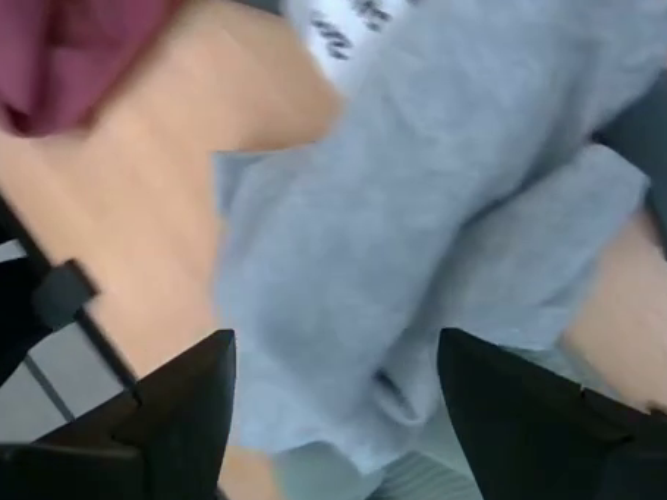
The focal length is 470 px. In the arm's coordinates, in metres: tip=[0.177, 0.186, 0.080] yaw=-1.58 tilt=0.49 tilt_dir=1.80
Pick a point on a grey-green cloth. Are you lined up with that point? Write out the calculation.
Grey-green cloth: at (317, 383)
Going straight down, the gripper lands at: (375, 292)
Gap right in the picture ≈ -0.013 m
Gap up in the picture ≈ -0.031 m
Picture right, in the arm's axes = (cos(yaw), sin(yaw)) = (cos(-1.58), sin(-1.58)) = (-0.009, -1.000)
Picture up, in the arm's axes = (-sin(yaw), cos(yaw)) = (1.000, -0.009)
Move = gap right · picture right + gap up · picture up = -0.013 · (-0.009, -1.000) + (-0.031) · (1.000, -0.009) = (-0.031, 0.013) m
Goal = tip + move = (0.177, 0.186) + (-0.031, 0.013) = (0.146, 0.199) m
Distance to move = √((-0.031)² + 0.013²) = 0.034 m
Lined up (within 0.02 m)? 0.034 ≥ 0.02, so no
